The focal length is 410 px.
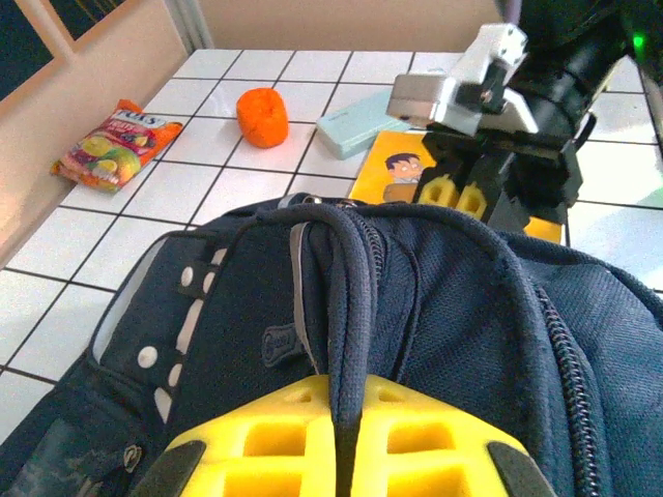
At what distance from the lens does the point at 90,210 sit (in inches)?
20.25

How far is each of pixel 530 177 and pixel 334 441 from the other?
0.232 m

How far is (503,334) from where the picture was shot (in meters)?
0.103

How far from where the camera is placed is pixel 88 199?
529 millimetres

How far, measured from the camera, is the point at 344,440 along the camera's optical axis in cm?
7.1

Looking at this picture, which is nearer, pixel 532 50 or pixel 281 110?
pixel 532 50

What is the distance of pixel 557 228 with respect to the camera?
385 mm

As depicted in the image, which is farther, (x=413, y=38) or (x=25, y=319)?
(x=413, y=38)

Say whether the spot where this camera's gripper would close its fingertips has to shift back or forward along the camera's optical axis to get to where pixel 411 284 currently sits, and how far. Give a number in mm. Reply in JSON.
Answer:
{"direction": "forward", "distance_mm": 23}

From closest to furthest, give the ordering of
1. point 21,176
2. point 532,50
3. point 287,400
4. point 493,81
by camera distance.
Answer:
point 287,400, point 493,81, point 532,50, point 21,176

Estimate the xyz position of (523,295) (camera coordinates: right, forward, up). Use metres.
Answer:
(0.049, 0.102, -0.011)

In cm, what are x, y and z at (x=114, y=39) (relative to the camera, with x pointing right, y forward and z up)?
(-33.1, 62.4, 32.5)

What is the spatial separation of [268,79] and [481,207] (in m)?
0.512

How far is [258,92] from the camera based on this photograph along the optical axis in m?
0.526

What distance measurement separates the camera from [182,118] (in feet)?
2.012

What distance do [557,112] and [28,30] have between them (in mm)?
606

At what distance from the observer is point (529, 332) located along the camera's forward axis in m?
0.098

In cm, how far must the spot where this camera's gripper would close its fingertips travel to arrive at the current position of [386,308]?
2.9

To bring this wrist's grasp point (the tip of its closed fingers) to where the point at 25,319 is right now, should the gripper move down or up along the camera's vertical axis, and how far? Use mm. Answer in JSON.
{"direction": "down", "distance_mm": 38}

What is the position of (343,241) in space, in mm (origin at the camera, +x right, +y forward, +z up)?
(3, 94, 2)

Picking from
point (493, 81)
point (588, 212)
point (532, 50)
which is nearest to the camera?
point (493, 81)

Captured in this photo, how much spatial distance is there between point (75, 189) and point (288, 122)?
0.984 feet

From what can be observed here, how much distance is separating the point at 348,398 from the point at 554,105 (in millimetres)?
251

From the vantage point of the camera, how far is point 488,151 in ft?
0.811

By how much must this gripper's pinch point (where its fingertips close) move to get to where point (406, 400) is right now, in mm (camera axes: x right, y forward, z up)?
(13, -16, 6)

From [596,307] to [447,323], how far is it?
4.3 centimetres
